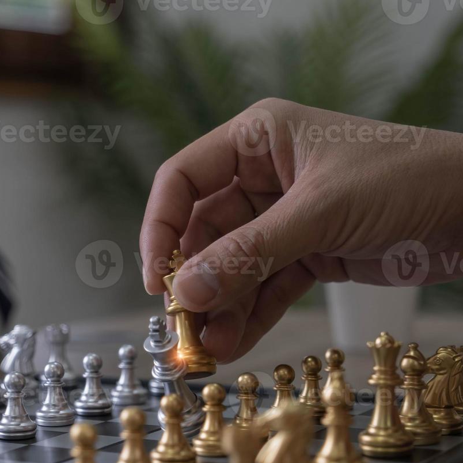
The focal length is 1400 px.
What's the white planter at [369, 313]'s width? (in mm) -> 75 mm
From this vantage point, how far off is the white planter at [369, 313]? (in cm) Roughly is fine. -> 118 cm
